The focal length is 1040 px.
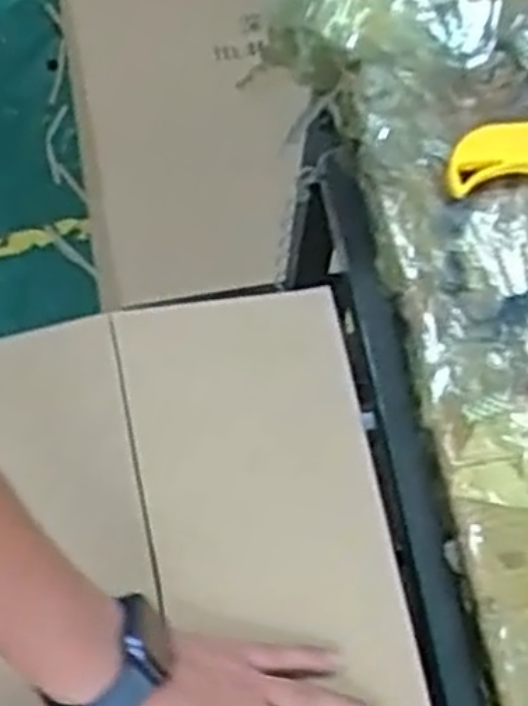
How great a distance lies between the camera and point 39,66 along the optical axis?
1670 millimetres

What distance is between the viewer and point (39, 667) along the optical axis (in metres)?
0.49

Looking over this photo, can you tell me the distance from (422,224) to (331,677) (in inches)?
11.85

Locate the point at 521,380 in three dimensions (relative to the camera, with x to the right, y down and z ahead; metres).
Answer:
(0.166, 0.020, 0.687)

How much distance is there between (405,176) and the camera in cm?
72.8

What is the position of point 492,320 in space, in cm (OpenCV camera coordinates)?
(14.8, -1.9, 70.0)

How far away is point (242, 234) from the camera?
1612 mm

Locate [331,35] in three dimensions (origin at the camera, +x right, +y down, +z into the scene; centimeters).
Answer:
(4.5, -21.1, 75.1)

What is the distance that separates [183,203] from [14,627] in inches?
45.91

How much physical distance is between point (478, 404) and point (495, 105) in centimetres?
21.0

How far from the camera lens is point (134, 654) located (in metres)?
0.51

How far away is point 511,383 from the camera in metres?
0.69

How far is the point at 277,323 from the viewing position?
0.74m

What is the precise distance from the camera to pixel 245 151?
1.56 metres

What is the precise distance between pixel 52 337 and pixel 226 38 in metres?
0.75

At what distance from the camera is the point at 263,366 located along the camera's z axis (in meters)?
0.76
